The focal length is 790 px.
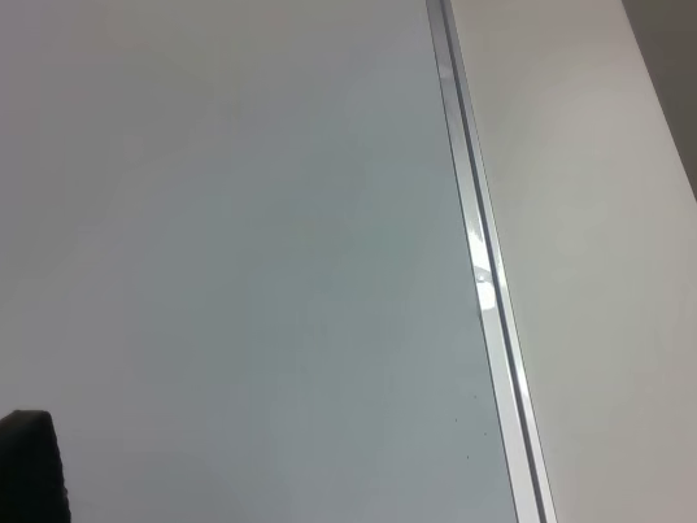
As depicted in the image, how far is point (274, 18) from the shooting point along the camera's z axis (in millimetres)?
604

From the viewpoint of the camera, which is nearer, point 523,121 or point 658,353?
point 658,353

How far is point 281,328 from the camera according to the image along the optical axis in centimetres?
44.0

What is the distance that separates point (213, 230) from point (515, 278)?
7.24 inches

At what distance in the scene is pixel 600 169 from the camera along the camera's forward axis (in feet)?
1.744

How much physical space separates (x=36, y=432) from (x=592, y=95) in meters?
0.536

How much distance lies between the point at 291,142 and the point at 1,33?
0.225m

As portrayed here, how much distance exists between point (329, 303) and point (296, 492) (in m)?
0.113

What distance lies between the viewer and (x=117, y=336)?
0.431 m

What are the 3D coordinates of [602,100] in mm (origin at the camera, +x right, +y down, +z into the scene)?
(185, -117, 574)

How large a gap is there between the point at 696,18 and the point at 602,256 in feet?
1.585

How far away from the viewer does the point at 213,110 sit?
0.539 m

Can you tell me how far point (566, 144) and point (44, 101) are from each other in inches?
13.77

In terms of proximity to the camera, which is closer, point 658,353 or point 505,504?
point 505,504

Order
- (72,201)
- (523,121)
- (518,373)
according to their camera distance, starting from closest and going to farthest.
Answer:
(518,373)
(72,201)
(523,121)

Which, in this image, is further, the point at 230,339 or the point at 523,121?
the point at 523,121

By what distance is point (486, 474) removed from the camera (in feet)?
1.297

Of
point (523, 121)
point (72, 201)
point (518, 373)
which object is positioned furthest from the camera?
point (523, 121)

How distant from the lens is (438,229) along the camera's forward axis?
1.606 ft

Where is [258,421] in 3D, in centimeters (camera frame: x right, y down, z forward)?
(-4.6, 8.2, 40.6)

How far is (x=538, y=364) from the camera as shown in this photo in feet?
1.434

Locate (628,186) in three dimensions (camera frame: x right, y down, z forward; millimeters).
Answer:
(187, -50, 524)

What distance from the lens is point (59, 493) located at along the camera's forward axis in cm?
11.9
